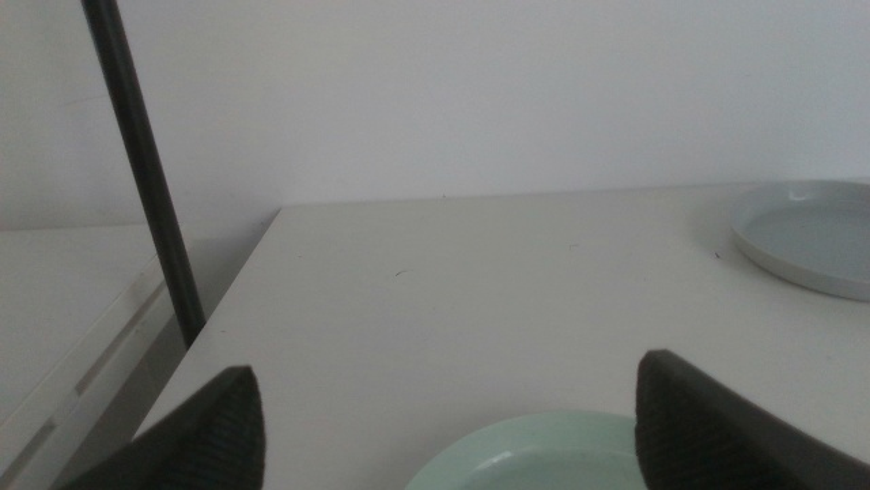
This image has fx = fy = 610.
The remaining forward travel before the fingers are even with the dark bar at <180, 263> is 30.3 cm.
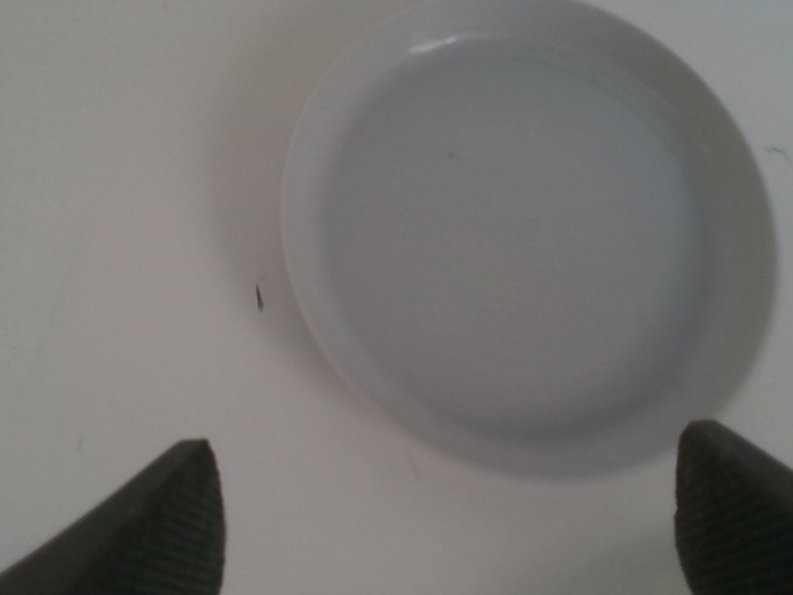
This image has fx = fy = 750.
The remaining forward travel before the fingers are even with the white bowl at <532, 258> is 16.9 cm.
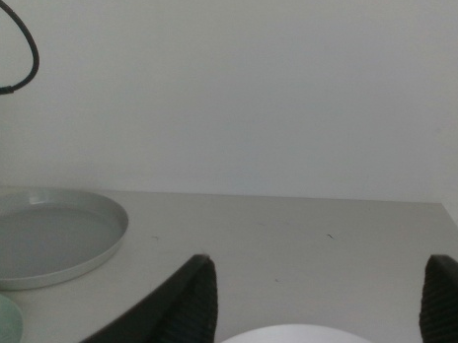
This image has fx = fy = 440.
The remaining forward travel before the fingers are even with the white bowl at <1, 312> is 20.7 cm.
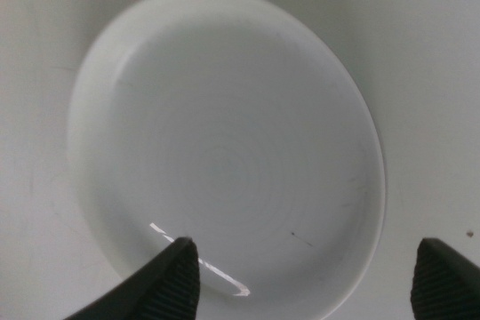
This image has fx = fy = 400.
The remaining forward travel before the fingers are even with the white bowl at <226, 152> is 9.1 cm.
